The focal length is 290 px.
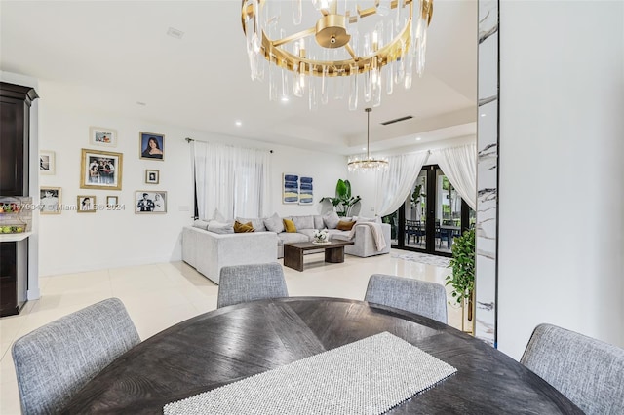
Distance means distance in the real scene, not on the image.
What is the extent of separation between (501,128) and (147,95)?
4.30 metres

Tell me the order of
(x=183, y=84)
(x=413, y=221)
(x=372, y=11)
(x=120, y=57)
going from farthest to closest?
(x=413, y=221)
(x=183, y=84)
(x=120, y=57)
(x=372, y=11)

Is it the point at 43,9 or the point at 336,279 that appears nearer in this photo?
the point at 43,9

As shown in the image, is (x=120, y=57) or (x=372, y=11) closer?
(x=372, y=11)

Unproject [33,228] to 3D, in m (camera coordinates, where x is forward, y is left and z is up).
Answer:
(3.53, 3.40, -0.26)

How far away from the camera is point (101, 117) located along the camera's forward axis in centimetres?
495

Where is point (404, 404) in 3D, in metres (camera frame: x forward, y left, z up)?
(0.73, -0.23, -0.50)

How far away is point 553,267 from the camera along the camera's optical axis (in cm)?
170

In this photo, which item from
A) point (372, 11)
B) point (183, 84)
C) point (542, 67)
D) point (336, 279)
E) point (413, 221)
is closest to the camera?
point (372, 11)

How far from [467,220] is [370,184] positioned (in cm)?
264

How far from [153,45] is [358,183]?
6.30 m

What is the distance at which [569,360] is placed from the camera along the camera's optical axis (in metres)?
0.92

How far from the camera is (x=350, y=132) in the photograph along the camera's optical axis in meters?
6.93

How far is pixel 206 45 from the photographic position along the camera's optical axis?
9.07 ft

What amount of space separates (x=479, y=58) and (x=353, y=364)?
7.02ft

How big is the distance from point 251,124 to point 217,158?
3.99 ft

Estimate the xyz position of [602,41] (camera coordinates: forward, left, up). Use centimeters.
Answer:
(155, -156, 89)

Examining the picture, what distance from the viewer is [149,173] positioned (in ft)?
17.8

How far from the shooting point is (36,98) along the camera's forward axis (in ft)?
11.5

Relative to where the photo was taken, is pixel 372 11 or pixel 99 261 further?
pixel 99 261

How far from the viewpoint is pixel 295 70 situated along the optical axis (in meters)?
1.68

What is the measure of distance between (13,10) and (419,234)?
24.1 feet

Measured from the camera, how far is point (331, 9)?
1.36m
